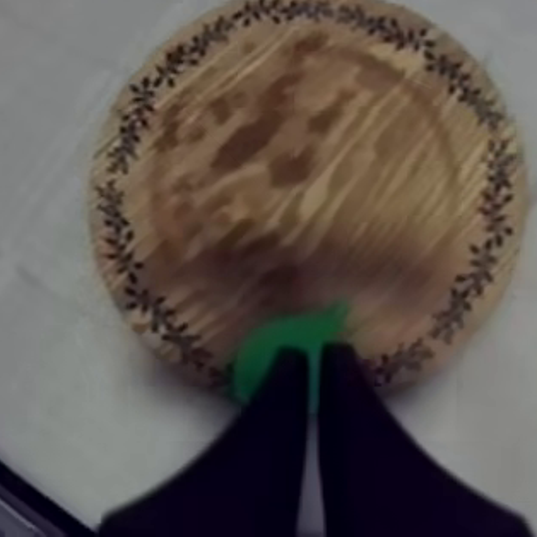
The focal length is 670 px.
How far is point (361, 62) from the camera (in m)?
0.472
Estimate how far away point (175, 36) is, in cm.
47.3
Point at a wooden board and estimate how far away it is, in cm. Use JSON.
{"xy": [310, 178], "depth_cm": 45.5}
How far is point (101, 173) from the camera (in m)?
0.454
